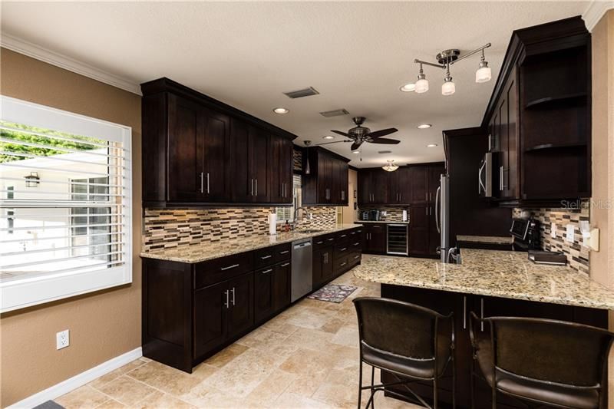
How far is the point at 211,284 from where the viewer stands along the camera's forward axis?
2730mm

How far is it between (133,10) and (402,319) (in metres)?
2.28

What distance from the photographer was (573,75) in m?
2.01

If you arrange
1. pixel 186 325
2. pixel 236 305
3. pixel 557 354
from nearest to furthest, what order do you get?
1. pixel 557 354
2. pixel 186 325
3. pixel 236 305

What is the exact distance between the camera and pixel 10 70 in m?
2.04

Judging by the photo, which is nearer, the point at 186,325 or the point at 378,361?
the point at 378,361

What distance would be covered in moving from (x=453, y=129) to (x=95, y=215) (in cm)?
441

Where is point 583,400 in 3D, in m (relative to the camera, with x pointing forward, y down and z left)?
(1.31, 0.84, -1.19)

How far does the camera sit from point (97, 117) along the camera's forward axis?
254 centimetres

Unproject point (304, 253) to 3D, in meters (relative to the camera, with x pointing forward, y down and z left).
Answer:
(4.39, 0.71, 0.04)

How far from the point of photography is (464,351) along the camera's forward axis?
78.0 inches

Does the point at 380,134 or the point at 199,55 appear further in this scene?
the point at 380,134

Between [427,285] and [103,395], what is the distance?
2.44 meters

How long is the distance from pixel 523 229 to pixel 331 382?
8.37 feet

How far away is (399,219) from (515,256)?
19.1 ft

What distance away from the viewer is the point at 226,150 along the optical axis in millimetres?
3424

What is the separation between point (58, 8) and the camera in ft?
5.70

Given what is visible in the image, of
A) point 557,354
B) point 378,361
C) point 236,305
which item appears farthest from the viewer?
point 236,305

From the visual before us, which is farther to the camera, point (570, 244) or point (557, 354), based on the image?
point (570, 244)

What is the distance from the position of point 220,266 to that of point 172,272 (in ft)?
1.35

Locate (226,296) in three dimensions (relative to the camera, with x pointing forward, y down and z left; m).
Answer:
(2.90, 0.88, 0.77)

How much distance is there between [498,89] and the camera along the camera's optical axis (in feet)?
9.16

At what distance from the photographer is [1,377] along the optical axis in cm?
199
